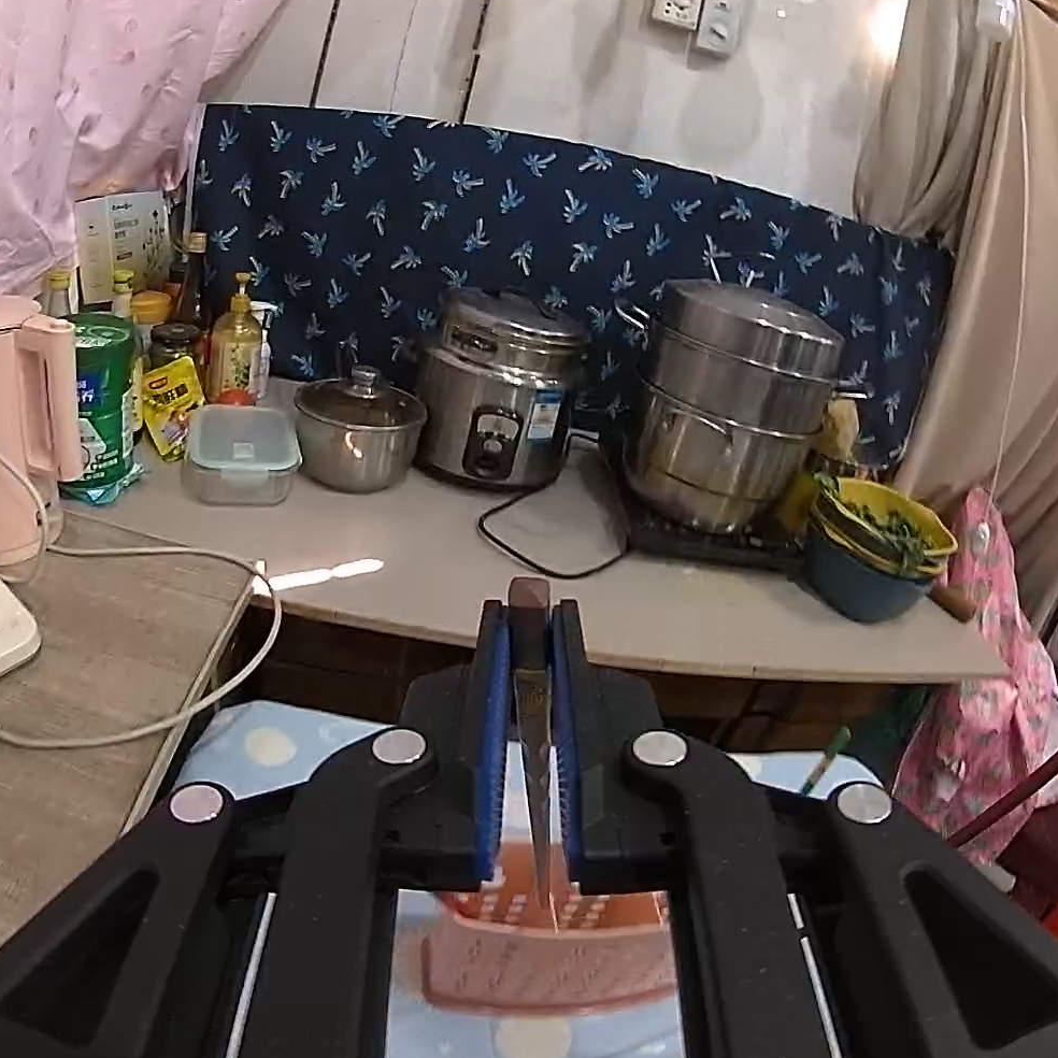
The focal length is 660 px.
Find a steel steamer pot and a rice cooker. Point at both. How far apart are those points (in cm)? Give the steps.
Steel steamer pot: pixel (740, 376), depth ≈ 82.1 cm
Rice cooker: pixel (501, 367), depth ≈ 89.8 cm
Offset in the image plane ≈ 31.0 cm
Depth offset = 89.8 - 82.1 = 7.7 cm
Straight-line distance = √(offset in the image plane² + depth offset²) = √(31.0² + 7.7²) = 31.9 cm
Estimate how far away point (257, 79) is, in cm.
104.4
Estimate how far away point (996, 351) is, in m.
1.04
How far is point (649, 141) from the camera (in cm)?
114.5
